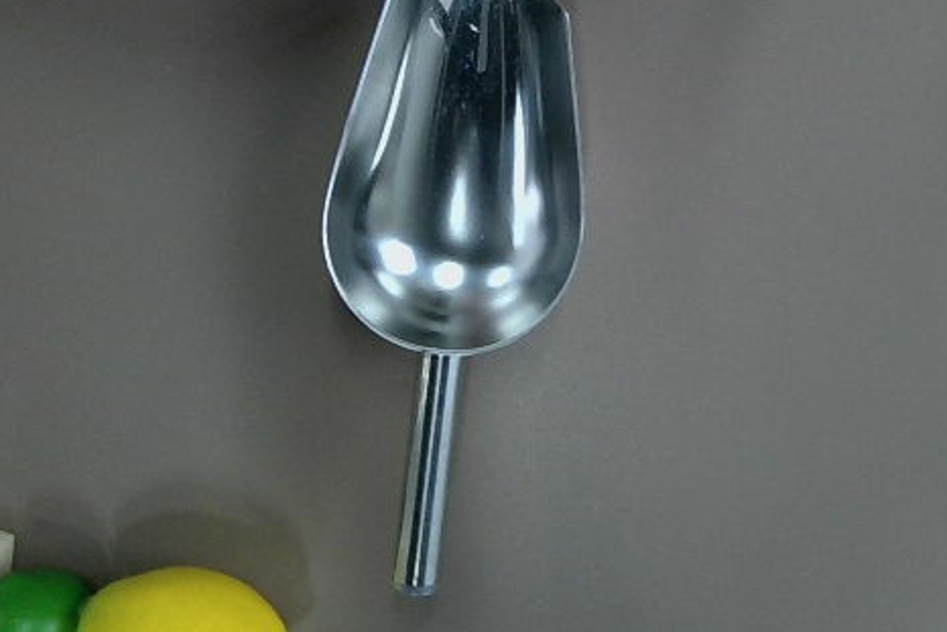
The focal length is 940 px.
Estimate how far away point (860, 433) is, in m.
0.410
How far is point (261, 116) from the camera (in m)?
0.385
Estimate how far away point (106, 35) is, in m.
0.379
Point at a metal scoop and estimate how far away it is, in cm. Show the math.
Pixel: (452, 216)
Opposite edges: (327, 247), (547, 312)
Span in the image = sqrt((547 - 327)^2 + (312 - 247)^2) = 229 px
True span: about 8.6 cm
Distance = focal length * true span / span in the image = 940 * 8.6 / 229 = 35.3 cm
